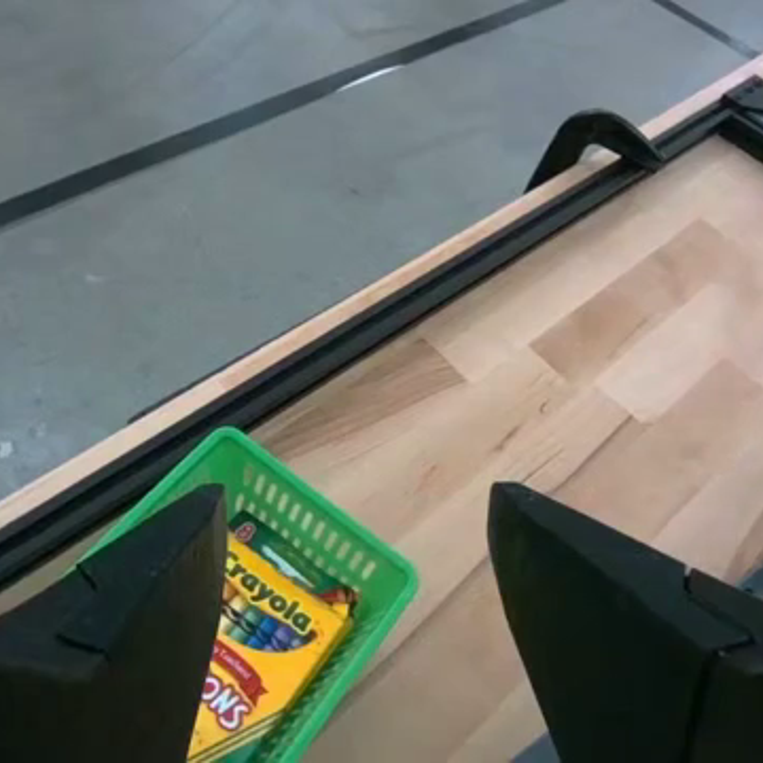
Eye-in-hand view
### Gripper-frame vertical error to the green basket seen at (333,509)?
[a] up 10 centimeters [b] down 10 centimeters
[b]

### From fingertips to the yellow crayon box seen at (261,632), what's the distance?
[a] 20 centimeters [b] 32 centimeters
[a]

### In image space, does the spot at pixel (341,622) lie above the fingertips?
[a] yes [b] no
[b]

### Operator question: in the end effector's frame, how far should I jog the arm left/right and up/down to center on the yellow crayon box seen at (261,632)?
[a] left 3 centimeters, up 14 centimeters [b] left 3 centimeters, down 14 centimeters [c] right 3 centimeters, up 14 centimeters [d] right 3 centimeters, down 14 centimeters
[b]

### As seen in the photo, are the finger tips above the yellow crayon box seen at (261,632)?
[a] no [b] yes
[b]

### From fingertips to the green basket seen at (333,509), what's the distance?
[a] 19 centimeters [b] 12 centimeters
[a]

